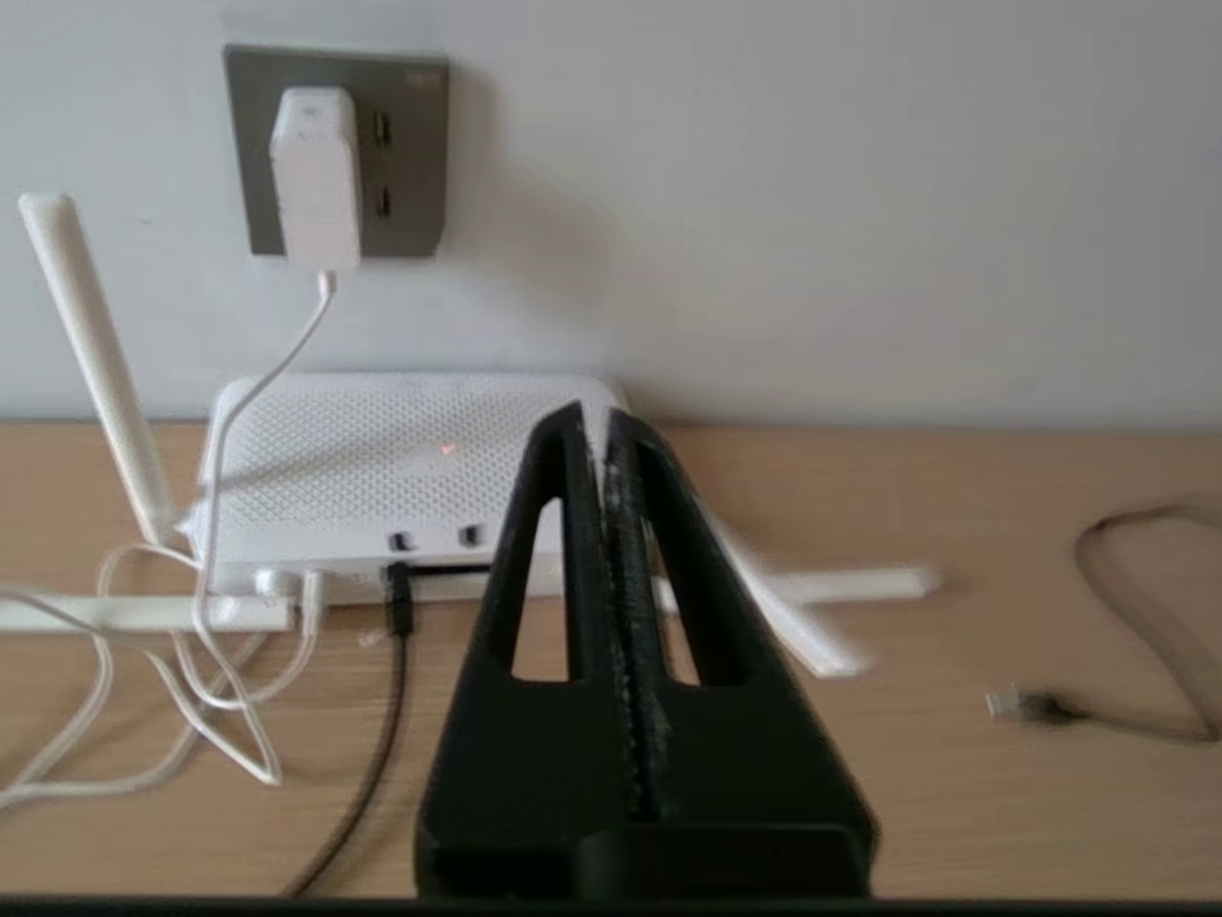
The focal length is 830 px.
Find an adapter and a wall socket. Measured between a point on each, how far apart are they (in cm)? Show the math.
Adapter: at (315, 172), depth ≈ 30.3 cm
Wall socket: at (415, 167), depth ≈ 34.2 cm
Difference in the image plane ≈ 3.6 cm
Depth difference = 34.2 − 30.3 = 3.9 cm
Distance = √(difference in the image plane² + depth difference²) = √(3.6² + 3.9²) = 5.3 cm
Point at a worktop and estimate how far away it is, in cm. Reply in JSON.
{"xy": [917, 789], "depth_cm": 31.8}
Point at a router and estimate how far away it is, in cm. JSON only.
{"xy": [381, 466], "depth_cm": 37.4}
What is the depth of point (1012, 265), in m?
0.409
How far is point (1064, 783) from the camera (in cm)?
32.5
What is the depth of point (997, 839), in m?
0.305
